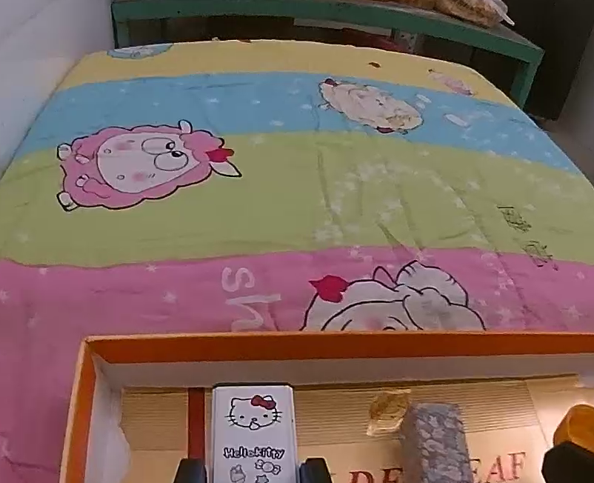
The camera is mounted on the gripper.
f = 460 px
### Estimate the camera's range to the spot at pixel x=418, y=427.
14.1 cm or so.

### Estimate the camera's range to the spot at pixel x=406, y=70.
48.6 cm or so.

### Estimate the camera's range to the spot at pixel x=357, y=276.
22.2 cm or so.

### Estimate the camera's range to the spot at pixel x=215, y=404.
12.3 cm or so.

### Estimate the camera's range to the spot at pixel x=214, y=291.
20.4 cm or so.

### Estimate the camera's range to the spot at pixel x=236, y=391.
12.7 cm or so.

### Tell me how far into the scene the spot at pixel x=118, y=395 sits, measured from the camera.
15.4 cm or so.

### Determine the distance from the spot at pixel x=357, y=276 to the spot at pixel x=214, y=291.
Estimated: 7.0 cm.

